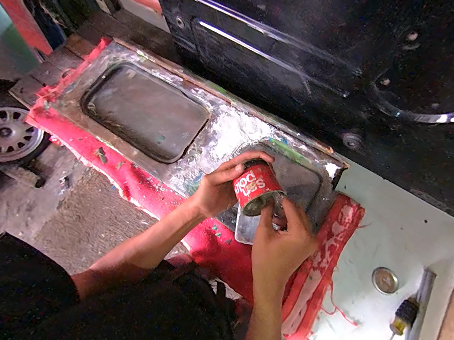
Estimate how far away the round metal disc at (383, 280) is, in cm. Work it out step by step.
Edge pixels: (385, 267), (385, 294)
Actual size ≈ 8.2 cm
Size in the image = 294 − 267 = 27 px
Focal length ≈ 210 px
Distance from the camera = focal length × actual size / size in the image = 210 × 8.2 / 27 = 63.8 cm
